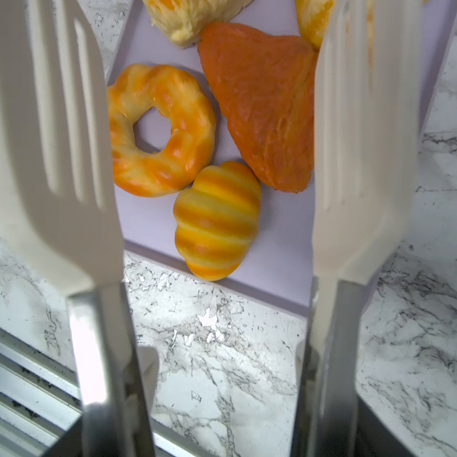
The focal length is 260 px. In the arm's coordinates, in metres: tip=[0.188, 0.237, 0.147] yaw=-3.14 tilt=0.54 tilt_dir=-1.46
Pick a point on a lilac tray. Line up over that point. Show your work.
Lilac tray: pixel (272, 277)
Going straight down, the gripper lands at: (237, 294)
Gap right in the picture ≈ 0.031 m
Gap up in the picture ≈ 0.012 m
Picture right, in the arm's axes = (cos(yaw), sin(yaw)) = (cos(-3.14), sin(-3.14)) = (-1.000, -0.002)
Picture up, in the arm's axes = (-sin(yaw), cos(yaw)) = (0.002, -1.000)
Move = gap right · picture right + gap up · picture up = 0.031 · (-1.000, -0.002) + 0.012 · (0.002, -1.000) = (-0.031, -0.012) m
New position = tip + move = (0.188, 0.237) + (-0.031, -0.012) = (0.157, 0.225) m
Length of the move = √((-0.031)² + (-0.012)²) = 0.033 m
Lined up before the move (within 0.02 m)? 0.033 ≥ 0.02, so no
